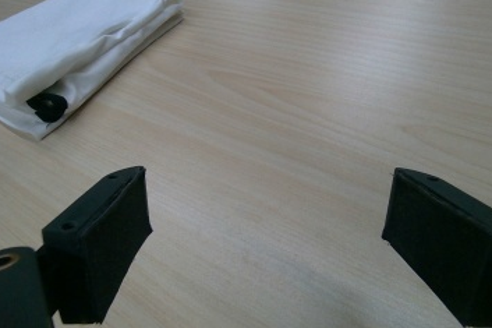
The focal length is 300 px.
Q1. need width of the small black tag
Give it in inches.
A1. approximately 0.8 inches

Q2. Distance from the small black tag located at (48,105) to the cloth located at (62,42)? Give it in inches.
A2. approximately 3.3 inches

